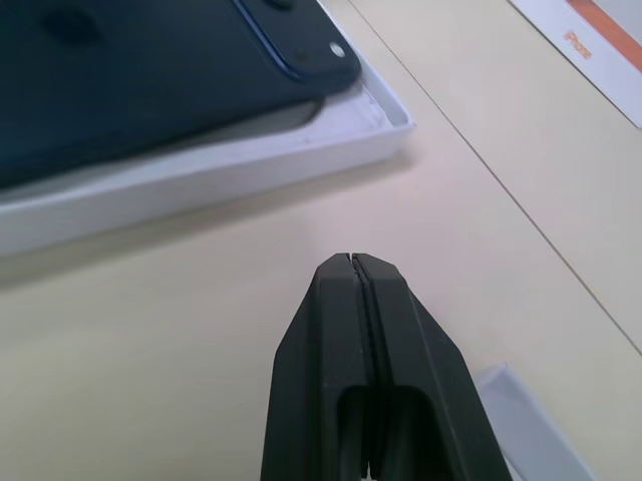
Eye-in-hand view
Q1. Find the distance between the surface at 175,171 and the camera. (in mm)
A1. 125 mm.

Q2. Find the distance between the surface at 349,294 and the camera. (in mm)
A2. 72 mm.

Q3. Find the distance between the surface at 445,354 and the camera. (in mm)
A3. 65 mm.

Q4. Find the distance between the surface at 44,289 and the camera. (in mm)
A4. 110 mm.

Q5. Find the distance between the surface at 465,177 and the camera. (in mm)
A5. 213 mm.

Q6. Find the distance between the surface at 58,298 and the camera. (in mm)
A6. 110 mm.

